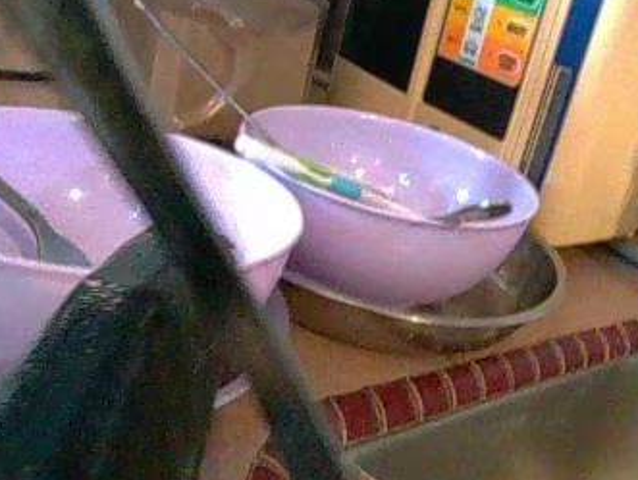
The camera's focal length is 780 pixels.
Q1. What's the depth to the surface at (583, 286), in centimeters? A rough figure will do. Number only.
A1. 44

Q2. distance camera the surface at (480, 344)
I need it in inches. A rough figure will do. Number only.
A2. 13

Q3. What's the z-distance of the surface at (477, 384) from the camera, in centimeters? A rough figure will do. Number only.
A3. 33

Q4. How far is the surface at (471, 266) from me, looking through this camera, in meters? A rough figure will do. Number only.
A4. 0.32

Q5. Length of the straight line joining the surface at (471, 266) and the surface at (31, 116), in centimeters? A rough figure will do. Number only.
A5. 19

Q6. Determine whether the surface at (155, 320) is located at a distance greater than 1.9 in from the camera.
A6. yes

